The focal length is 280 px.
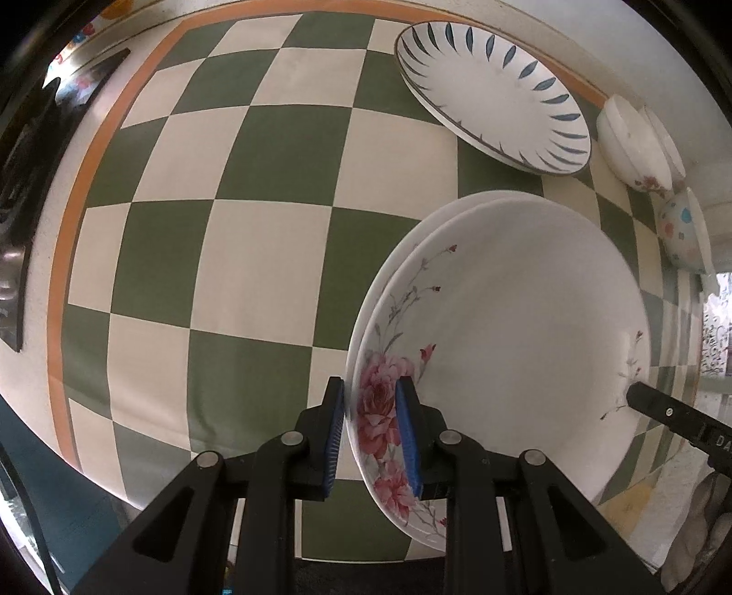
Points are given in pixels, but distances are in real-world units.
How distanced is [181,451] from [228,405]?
6.3cm

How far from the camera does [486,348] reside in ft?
0.54

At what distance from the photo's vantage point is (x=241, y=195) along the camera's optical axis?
0.17m

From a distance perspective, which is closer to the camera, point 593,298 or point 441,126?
point 593,298

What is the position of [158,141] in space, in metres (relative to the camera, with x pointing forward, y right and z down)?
(0.155, -0.176, -0.141)

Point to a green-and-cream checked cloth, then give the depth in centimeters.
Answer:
[256, 256], 16.6 centimeters

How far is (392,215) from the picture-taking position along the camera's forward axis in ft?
0.58

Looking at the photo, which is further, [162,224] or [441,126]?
[441,126]

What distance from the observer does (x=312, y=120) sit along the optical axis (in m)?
0.17

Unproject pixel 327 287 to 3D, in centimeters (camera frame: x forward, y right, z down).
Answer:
(17.2, -2.4, -1.3)

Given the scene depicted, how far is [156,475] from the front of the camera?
0.15 metres

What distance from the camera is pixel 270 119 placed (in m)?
0.17

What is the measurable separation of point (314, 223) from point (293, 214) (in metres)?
0.02

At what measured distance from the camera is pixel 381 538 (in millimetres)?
171

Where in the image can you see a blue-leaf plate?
(494, 92)

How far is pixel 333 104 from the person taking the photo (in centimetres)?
17.5

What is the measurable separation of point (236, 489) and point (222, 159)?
20.2cm

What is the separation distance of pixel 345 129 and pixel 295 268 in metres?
0.11
